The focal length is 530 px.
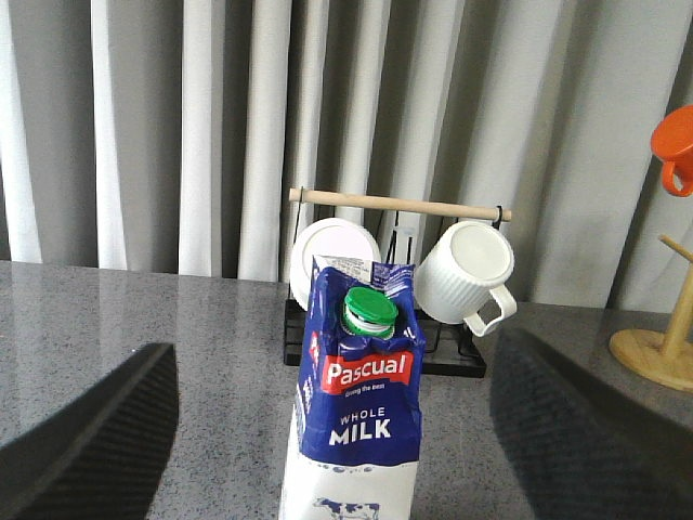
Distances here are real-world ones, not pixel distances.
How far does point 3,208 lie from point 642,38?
864 mm

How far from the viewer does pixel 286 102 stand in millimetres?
669

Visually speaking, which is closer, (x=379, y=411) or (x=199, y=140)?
(x=379, y=411)

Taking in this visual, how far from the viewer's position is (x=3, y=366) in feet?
1.658

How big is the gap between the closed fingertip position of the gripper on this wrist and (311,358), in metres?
0.188

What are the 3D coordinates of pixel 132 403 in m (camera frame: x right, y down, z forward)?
(-0.036, 0.028, 0.091)

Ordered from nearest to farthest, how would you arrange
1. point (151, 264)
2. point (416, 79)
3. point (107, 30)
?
point (107, 30) < point (416, 79) < point (151, 264)

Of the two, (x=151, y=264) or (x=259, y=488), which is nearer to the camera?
(x=259, y=488)

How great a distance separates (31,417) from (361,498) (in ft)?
1.009

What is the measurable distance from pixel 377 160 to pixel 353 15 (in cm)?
18.5

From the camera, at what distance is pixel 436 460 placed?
0.456m

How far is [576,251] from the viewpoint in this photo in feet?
2.531

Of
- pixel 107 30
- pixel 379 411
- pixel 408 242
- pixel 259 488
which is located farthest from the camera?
pixel 107 30

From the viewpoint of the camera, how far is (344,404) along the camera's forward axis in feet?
0.917

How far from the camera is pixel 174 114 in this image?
0.701 meters

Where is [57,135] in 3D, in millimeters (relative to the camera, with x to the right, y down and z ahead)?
(-366, -129, 682)

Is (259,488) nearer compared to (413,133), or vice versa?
(259,488)

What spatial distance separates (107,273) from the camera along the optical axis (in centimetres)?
70.9

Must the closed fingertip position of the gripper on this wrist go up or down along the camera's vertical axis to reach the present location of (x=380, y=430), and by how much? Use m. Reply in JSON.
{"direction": "down", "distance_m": 0.072}

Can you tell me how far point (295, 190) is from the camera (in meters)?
0.561

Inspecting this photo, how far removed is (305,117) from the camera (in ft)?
2.184

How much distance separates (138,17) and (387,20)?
11.59 inches

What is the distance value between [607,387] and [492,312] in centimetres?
47.2

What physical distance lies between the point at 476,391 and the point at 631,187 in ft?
1.251

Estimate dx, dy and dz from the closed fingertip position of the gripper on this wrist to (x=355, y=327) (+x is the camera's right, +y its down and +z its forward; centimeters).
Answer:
(0.5, 1.5, 16.7)

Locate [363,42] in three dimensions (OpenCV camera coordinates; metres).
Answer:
(0.020, -0.237, 0.651)

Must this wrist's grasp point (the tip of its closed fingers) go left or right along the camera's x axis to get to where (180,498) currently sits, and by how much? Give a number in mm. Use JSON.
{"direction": "left", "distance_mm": 120}
